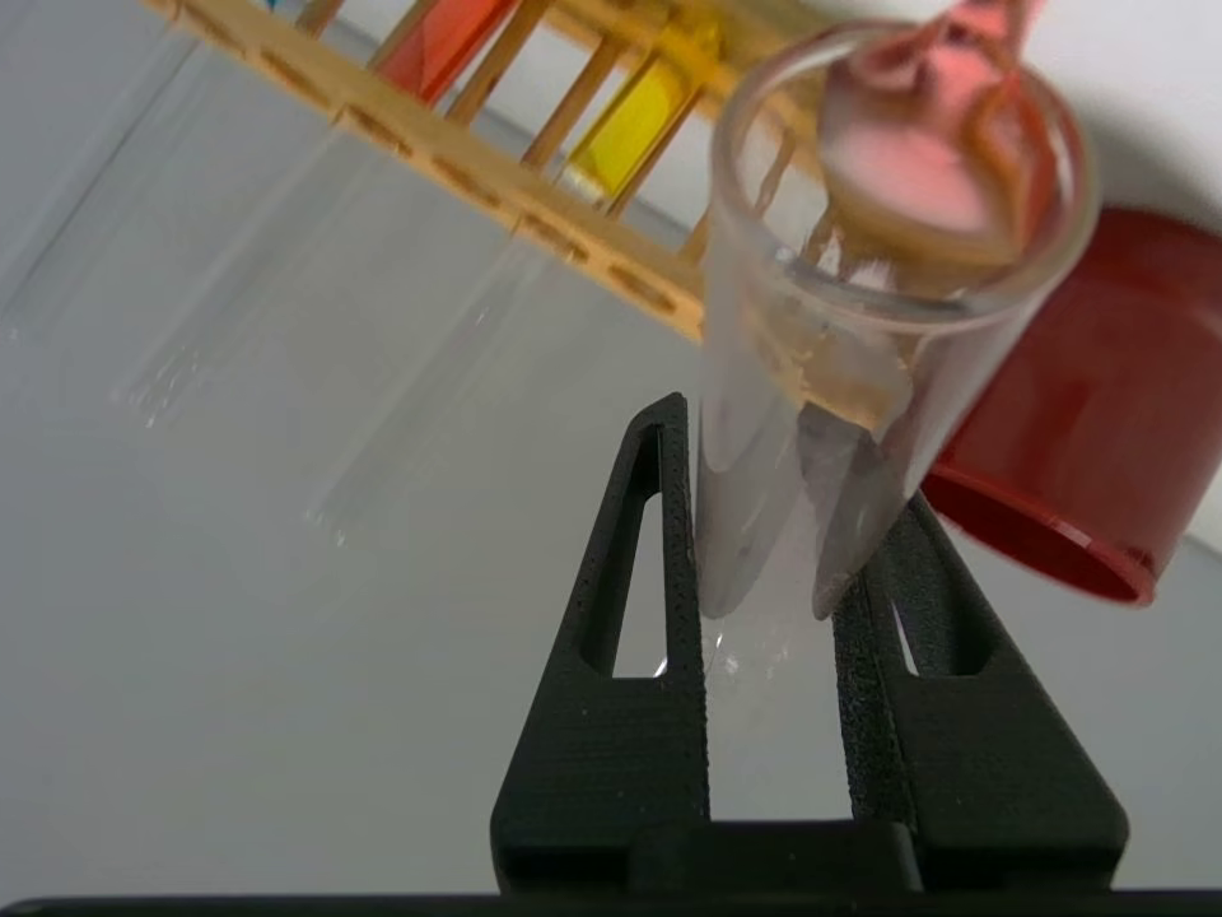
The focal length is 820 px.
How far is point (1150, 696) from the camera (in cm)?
43.0
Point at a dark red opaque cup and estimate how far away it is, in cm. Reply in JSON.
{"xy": [1076, 466], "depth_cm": 20.3}
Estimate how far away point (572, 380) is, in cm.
42.9
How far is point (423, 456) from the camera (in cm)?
42.6
